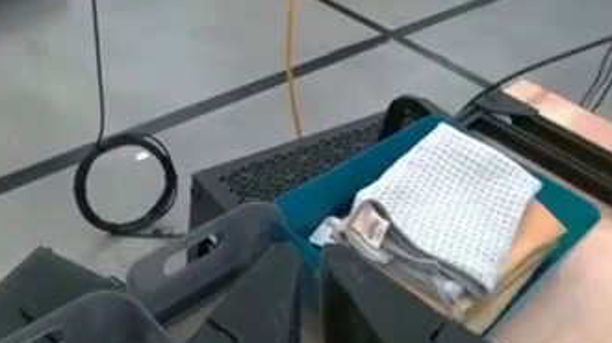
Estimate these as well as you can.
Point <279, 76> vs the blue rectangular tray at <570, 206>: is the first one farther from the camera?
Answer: Yes
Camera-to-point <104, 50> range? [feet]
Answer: 7.8 ft
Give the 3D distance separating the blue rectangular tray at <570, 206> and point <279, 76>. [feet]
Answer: 6.3 ft
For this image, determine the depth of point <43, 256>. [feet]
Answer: 3.0 ft
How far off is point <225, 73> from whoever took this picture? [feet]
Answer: 7.8 ft
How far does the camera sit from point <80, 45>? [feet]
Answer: 7.8 ft
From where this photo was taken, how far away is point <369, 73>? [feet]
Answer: 8.5 ft
